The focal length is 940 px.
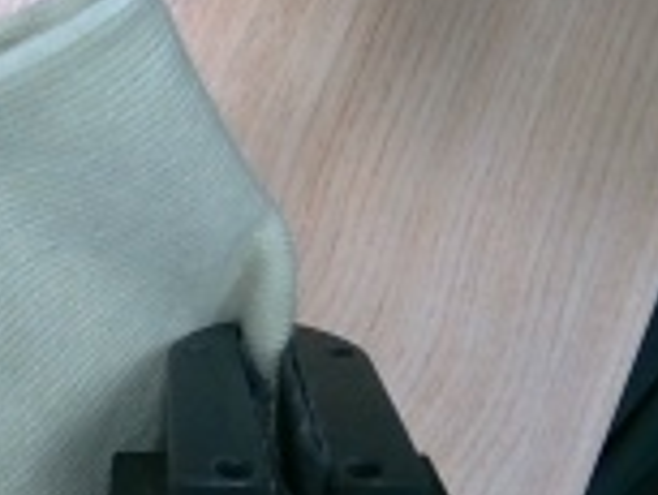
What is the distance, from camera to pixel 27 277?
7.7cm

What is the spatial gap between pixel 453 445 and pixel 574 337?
2.4 cm

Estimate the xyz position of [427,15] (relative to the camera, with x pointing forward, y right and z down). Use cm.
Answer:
(14.2, 1.3, -3.3)

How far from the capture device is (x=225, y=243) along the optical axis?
3.54 inches

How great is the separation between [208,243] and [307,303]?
0.128 feet

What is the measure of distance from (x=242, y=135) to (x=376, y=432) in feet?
0.209

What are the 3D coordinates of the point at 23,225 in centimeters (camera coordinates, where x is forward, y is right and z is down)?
(7.6, -2.6, -0.2)

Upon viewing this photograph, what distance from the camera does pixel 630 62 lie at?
149mm

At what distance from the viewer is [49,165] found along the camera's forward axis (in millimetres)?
76

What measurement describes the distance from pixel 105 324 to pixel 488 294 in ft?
0.214

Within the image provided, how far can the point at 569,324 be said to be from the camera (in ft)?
0.447

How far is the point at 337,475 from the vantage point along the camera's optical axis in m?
0.067

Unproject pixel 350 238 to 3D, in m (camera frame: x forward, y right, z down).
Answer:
(0.130, 0.002, -0.001)

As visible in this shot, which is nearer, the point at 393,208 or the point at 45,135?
the point at 45,135

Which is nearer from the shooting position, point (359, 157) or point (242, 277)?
point (242, 277)

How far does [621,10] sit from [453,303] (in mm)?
53

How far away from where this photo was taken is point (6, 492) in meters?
0.078

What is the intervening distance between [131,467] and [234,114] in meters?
0.064

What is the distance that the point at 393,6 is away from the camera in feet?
0.461

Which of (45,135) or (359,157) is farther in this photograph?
(359,157)

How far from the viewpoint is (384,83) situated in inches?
5.40
